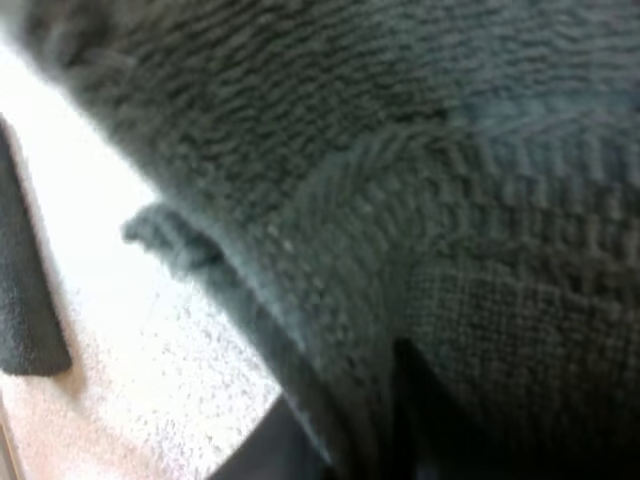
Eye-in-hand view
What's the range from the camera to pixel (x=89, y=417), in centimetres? 33.8 cm
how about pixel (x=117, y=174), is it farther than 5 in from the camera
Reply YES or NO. YES
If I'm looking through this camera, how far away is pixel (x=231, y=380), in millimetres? 221 mm
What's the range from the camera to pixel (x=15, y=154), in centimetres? 31.2 cm
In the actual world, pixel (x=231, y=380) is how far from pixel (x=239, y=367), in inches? 0.4 in
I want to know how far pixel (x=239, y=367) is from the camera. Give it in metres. 0.215 m
